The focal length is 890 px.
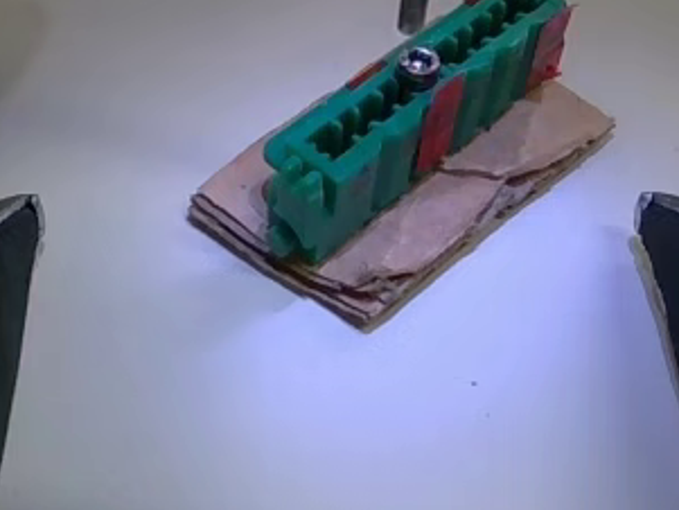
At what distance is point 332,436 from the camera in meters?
0.092

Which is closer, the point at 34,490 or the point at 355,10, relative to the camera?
the point at 34,490

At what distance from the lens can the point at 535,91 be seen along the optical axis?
121mm

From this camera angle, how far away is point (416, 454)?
0.301ft

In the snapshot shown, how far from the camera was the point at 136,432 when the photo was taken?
9.0 centimetres

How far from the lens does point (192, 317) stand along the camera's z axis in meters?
0.099

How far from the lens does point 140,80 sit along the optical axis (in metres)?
0.121

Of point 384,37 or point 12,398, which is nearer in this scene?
point 12,398

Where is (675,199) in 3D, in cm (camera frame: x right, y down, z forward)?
(3.9, -0.7, 10.5)

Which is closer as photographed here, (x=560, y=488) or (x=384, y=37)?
(x=560, y=488)

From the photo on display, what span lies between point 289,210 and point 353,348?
0.017 meters

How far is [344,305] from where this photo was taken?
101 mm

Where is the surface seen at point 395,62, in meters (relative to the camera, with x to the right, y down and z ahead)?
(0.007, -0.023, 0.107)

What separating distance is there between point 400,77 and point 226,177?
2.4 centimetres

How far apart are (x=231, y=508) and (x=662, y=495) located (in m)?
0.041

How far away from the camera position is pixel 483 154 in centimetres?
11.4

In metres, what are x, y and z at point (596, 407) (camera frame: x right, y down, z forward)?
(0.026, 0.016, 0.096)

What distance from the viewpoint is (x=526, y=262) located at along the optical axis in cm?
10.7

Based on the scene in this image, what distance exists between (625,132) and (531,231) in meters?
0.022
